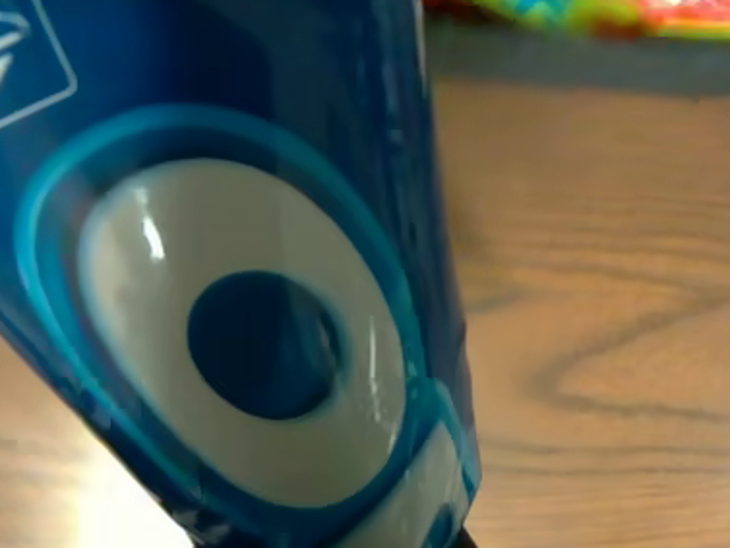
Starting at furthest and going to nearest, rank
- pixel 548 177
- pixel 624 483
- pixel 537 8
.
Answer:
pixel 624 483, pixel 548 177, pixel 537 8

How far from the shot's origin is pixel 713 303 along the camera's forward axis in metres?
0.32

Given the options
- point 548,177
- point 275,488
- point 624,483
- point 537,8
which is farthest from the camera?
point 624,483

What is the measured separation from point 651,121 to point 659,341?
0.11 m

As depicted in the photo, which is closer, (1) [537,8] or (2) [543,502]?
(1) [537,8]

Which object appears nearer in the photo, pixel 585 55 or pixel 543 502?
pixel 585 55

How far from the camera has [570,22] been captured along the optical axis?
0.724ft

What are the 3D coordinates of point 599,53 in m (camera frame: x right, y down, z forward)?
(0.080, -0.076, 0.223)

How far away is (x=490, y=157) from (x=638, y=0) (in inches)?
3.54

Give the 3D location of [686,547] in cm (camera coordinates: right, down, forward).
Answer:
(16.7, 14.3, 33.1)

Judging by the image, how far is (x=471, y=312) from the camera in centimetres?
29.6

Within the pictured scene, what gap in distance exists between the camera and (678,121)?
11.98 inches

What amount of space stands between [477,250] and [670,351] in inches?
4.45

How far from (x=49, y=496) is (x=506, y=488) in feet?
0.70

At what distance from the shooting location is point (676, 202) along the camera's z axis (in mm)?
309

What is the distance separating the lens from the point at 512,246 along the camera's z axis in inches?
11.68

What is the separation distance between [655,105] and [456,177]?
0.10 m

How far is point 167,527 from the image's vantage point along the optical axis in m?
0.28

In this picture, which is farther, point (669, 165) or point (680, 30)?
point (669, 165)

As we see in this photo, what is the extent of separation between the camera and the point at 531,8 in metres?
0.22

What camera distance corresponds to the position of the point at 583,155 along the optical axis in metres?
0.30

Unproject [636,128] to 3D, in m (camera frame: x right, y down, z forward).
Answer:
(0.126, -0.067, 0.301)

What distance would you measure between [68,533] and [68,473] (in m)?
0.03
